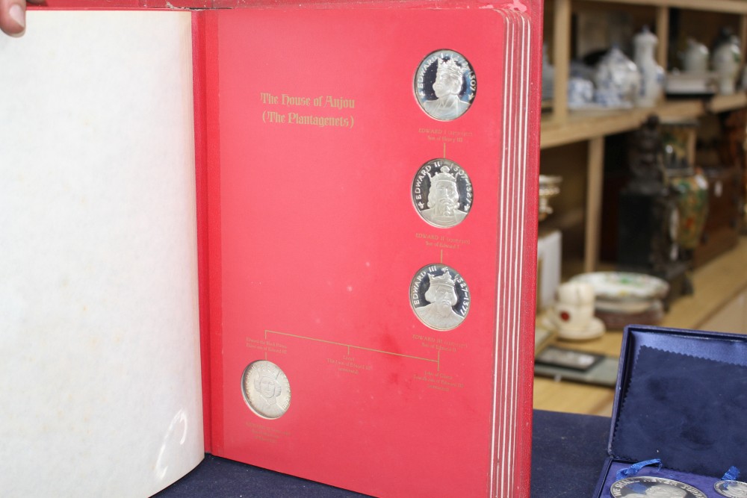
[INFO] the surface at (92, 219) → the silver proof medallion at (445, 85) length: 214 millimeters
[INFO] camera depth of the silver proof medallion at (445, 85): 704 millimeters
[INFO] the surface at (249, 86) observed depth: 769 millimeters
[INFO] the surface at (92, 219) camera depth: 721 millimeters
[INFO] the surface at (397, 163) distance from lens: 727 millimeters
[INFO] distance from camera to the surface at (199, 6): 775 millimeters
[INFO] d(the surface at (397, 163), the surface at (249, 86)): 110 millimeters
